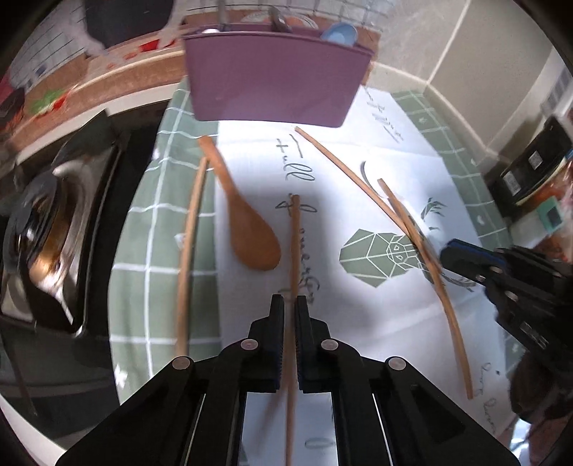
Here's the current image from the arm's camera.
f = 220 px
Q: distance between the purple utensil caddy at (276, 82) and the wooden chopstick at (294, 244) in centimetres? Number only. 15.9
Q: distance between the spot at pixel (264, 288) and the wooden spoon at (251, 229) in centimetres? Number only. 4.3
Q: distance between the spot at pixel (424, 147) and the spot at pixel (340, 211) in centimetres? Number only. 20.5
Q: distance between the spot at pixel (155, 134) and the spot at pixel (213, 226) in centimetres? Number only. 14.0
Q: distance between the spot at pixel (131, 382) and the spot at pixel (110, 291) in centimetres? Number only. 6.0
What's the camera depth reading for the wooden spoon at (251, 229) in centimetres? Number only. 15.8
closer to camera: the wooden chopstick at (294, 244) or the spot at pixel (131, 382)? spot at pixel (131, 382)
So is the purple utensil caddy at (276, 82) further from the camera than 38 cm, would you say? no
